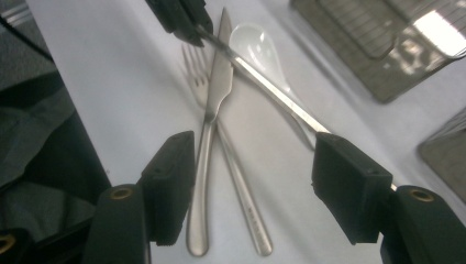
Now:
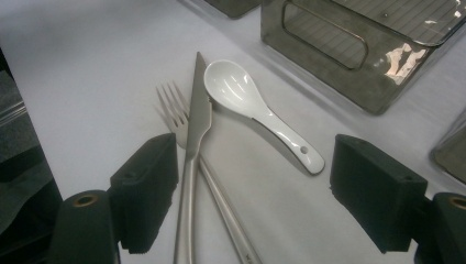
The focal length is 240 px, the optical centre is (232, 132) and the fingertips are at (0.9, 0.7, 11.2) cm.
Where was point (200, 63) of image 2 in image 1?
[225, 21]
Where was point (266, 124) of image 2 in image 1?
[281, 98]
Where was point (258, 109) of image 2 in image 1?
[277, 82]
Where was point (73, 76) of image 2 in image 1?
[91, 13]
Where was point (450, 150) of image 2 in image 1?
[436, 146]
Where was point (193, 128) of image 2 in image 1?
[214, 90]
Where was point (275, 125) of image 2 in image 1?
[289, 100]
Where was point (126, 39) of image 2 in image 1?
out of view
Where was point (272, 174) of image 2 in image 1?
[279, 144]
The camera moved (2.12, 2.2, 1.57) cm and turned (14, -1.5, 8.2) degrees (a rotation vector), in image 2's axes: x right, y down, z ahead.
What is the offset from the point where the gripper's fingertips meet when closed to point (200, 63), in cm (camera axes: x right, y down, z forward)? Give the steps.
Same point in image 1: (225, 21)
Lens distortion: small
Corrected for the turn = (225, 21) rotated by (-14, 1.5, -8.2) degrees = (221, 88)
Parallax in y = 88 - 63 = 25 px
Pixels from centre = 88 - 132 = -44 px
Depth = (focal length * move down - pixels from centre * move ahead) / parallax = (240 * 2.2 - (-44) * 1.57) / 25 = (528 - (-69.08)) / 25 = 597.08 / 25 = 23.9 cm
Right of the camera = (x - centre x) * depth / focal length = (200 - 232) * 23.9 / 240 = -3.2 cm
Down from the camera = (y - centre y) * depth / focal length = (63 - 132) * 23.9 / 240 = -6.9 cm
From the fingertips = (right, down, depth) - fingertips = (-3.2, -6.9, 23.9) - (0.9, 0.7, 11.2) = (-4.1, -7.6, 12.7) cm
If I closed now, would that point be between the fingertips? no
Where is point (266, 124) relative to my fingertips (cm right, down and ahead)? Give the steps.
Same point in image 1: (281, 98)
Lens distortion: small
Corrected for the turn = (281, 98) rotated by (-14, 1.5, -8.2) degrees = (286, 150)
Parallax in y = 150 - 124 = 26 px
Pixels from centre = 150 - 132 = 18 px
Depth = (focal length * move down - pixels from centre * move ahead) / parallax = (240 * 2.2 - 18 * 1.57) / 26 = (528 - 28.26) / 26 = 499.74 / 26 = 19.2 cm
Right of the camera = (x - centre x) * depth / focal length = (266 - 232) * 19.2 / 240 = 2.7 cm
Down from the camera = (y - centre y) * depth / focal length = (124 - 132) * 19.2 / 240 = -0.6 cm
From the fingertips = (right, down, depth) - fingertips = (2.7, -0.6, 19.2) - (0.9, 0.7, 11.2) = (1.8, -1.3, 8.0) cm
If I closed now, would that point be between the fingertips? no
